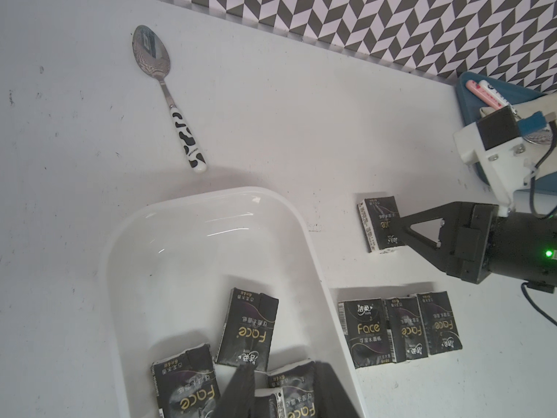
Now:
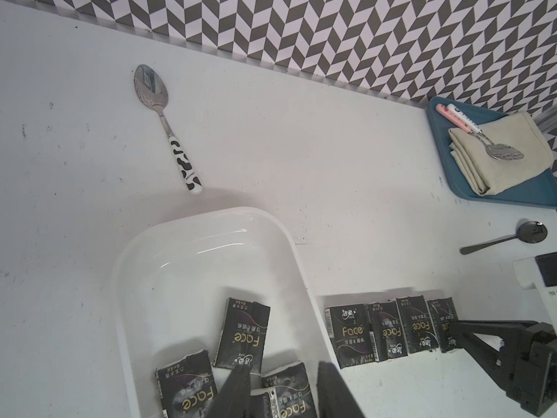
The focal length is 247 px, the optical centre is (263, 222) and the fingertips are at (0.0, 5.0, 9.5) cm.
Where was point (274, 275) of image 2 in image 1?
[283, 264]
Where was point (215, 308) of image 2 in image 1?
[218, 299]
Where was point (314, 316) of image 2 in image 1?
[328, 310]
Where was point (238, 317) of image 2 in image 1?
[243, 310]
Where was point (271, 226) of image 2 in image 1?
[281, 209]
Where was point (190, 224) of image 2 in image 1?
[191, 205]
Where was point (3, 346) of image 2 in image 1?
out of view
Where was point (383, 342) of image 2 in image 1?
[401, 342]
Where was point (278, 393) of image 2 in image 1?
[286, 394]
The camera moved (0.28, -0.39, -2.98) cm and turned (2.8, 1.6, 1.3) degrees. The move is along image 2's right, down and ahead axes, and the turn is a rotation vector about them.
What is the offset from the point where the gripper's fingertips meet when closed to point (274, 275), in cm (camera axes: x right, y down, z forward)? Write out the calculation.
Same point in image 1: (283, 264)
Lens distortion: small
With the camera's turn undone = (283, 264) rotated by (-2.8, -1.6, -1.3) degrees = (277, 276)
Shift in x = 277 - 274 = 3 px, too small to triangulate
Estimated depth ≈ 29.9 cm
Right of the camera ≈ 1.3 cm
Down from the camera ≈ 6.0 cm
Offset = (right, down, depth) - fingertips = (1.3, 6.0, 29.9) - (0.0, 5.0, 9.5) = (1.3, 1.0, 20.4) cm
Between the fingers? no
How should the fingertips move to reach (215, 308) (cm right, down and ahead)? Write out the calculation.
Same point in image 1: (218, 299)
Lens distortion: small
With the camera's turn undone = (218, 299) rotated by (-2.8, -1.6, -1.3) degrees = (212, 314)
Shift in y = 314 - 308 = 6 px, too small to triangulate
Estimated depth ≈ 27.7 cm
Right of the camera ≈ -5.4 cm
Down from the camera ≈ 9.1 cm
Offset = (right, down, depth) - fingertips = (-5.4, 9.1, 27.7) - (0.0, 5.0, 9.5) = (-5.4, 4.1, 18.2) cm
Between the fingers? no
